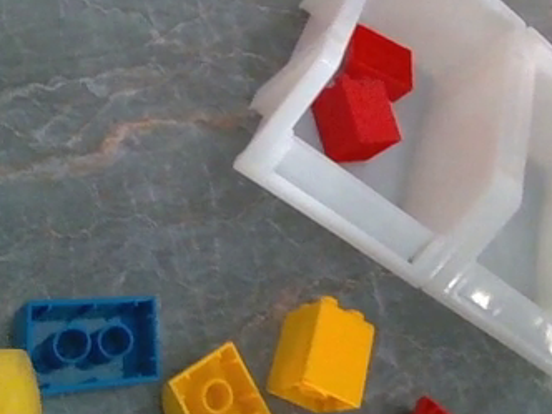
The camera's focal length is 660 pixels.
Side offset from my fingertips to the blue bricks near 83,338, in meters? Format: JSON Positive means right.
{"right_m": -0.099}
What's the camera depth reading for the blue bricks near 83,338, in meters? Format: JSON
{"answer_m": 0.240}
